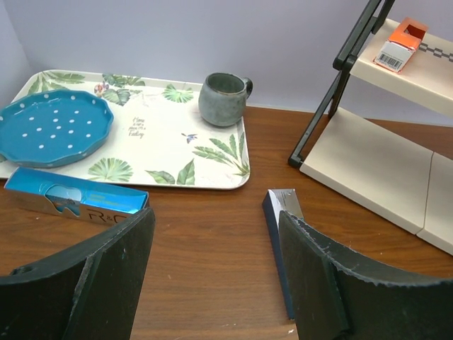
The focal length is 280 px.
To reach the orange toothpaste box located at (403, 42), the grey-and-teal box located at (43, 191) would have to move horizontally in the image, toward the right.
Looking at the image, the orange toothpaste box located at (403, 42) is positioned relative to the grey-and-teal box located at (43, 191) in this vertical direction: up.
